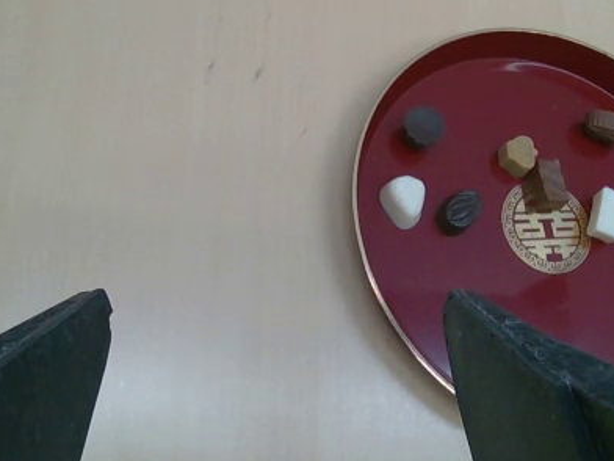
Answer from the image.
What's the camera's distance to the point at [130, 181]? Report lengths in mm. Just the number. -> 385
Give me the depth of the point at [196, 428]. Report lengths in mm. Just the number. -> 345
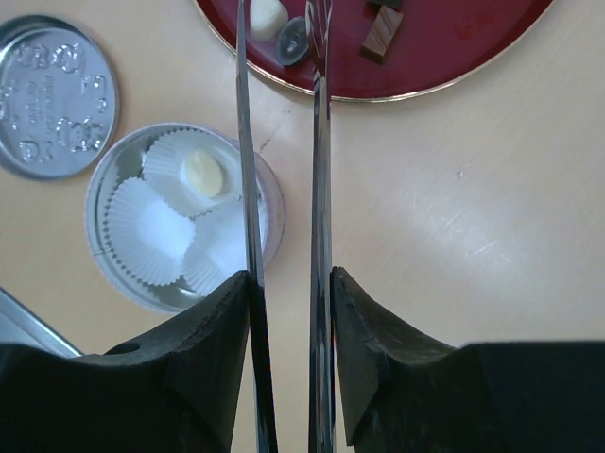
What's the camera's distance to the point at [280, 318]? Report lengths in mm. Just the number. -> 318
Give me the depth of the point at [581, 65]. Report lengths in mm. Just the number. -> 266
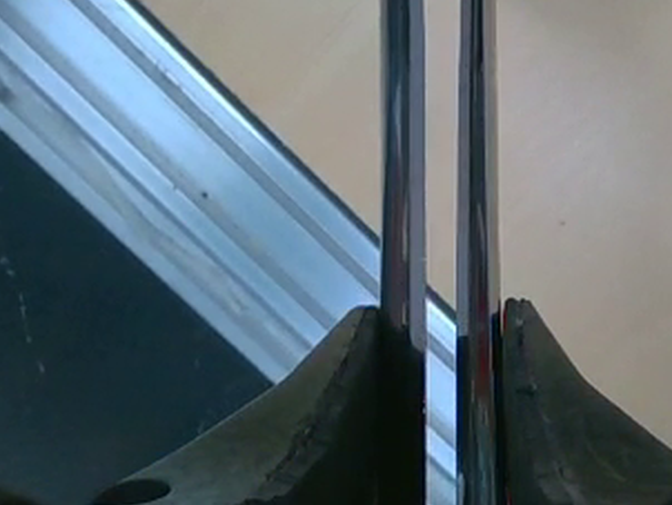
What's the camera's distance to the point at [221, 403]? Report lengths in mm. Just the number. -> 436
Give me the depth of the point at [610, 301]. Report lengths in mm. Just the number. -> 356
